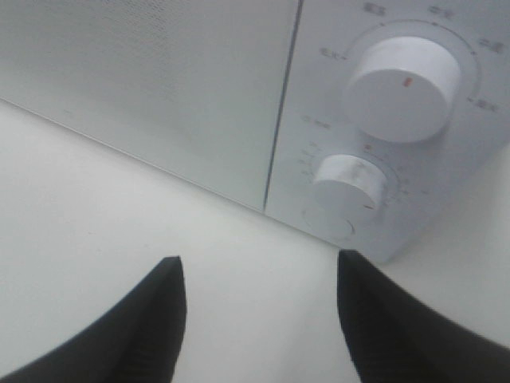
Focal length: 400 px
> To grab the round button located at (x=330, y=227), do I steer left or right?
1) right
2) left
1
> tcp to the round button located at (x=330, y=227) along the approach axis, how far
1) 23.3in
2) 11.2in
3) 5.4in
3
